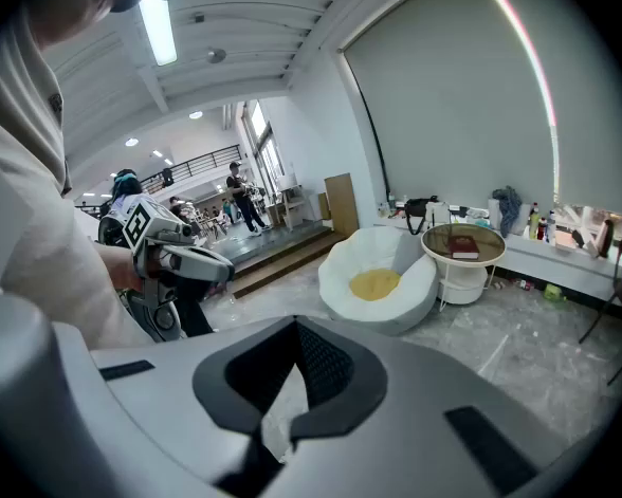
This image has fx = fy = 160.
How far does the camera sit from the person at x=240, y=194? Answer in a sentence. It's about 3.01 meters away.
How far does the camera sit from the point at x=249, y=274? Answer in a sentence. It's about 2.19 meters away.
How far does the camera sit from the point at x=293, y=235? Answer in a sentence. It's about 2.76 meters away.
How far does the camera sit from the point at x=254, y=292? Answer in a sentence. It's about 1.96 meters away.
How far does the camera sit from the point at x=259, y=227? Answer in a sentence. It's about 3.62 meters away.
How far does the camera sit from the point at x=332, y=147? Answer in a sentence. It's about 2.06 meters away.
Compare the depth of the point at x=231, y=269 and the point at x=363, y=306. Which is farther? Answer in a sentence. The more distant is the point at x=363, y=306.
